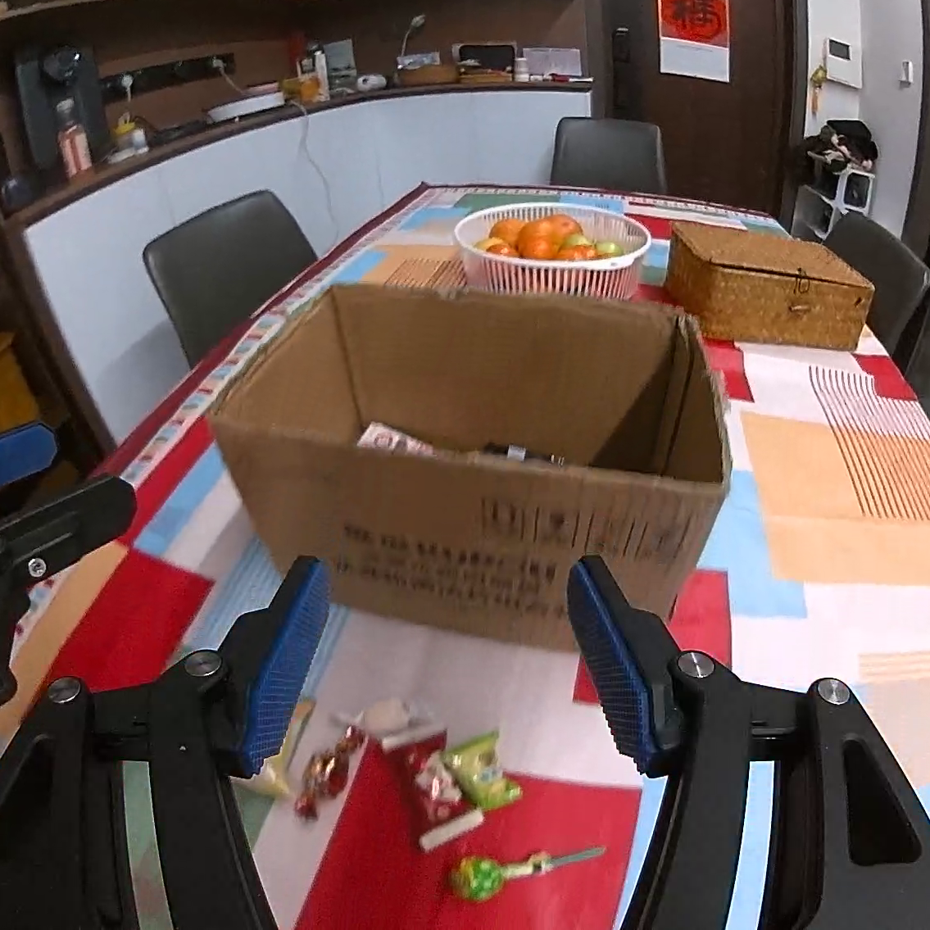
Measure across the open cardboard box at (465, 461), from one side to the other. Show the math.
Real size ≈ 20.3 cm
Edges: (447, 631), (484, 293)
Size in the image = √((484 − 447)² + (631 − 293)²) = 340 px
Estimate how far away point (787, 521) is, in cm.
32.2
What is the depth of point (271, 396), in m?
0.276
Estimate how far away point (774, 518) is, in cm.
32.6
